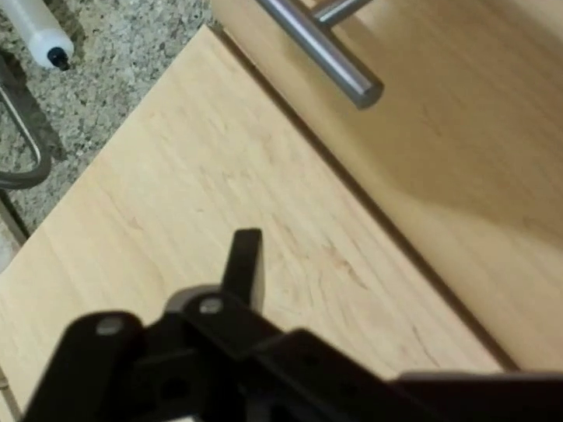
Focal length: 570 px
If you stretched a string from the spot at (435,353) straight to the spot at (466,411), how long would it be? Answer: 281 mm
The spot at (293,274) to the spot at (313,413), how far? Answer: 327 mm
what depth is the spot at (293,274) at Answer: 409 mm
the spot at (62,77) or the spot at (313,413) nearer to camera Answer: The spot at (313,413)
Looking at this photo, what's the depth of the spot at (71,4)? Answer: 1028 mm
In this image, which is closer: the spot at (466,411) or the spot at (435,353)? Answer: The spot at (466,411)
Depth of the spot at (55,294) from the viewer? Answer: 527 mm
